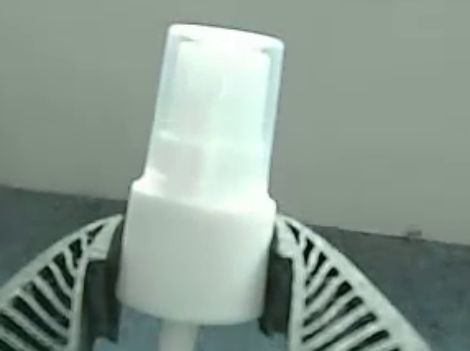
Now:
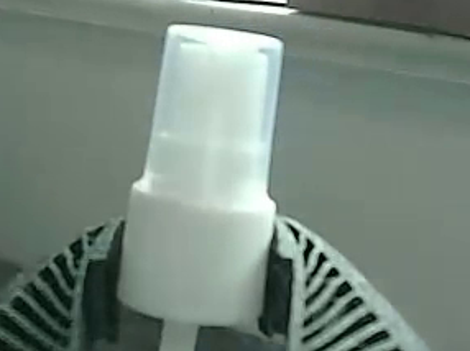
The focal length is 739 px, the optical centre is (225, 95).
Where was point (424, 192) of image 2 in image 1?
[327, 49]
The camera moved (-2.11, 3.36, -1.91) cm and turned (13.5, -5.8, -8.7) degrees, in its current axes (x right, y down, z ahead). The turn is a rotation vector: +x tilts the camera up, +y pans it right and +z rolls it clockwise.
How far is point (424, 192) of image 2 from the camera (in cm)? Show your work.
In image 1: (327, 49)
Lens distortion: small
With the camera's turn undone = (327, 49) rotated by (-13.5, 5.8, 8.7) degrees = (399, 247)
Parallax in y = 247 − 192 = 55 px
Pixels from centre = 247 − 95 = 152 px
Depth = (focal length × move down − pixels from centre × move ahead) ÷ parallax = (739 × 3.36 − 152 × (-1.91)) ÷ 55 = (2483.04 − (-290.32)) ÷ 55 = 2773.36 ÷ 55 = 50.4 cm
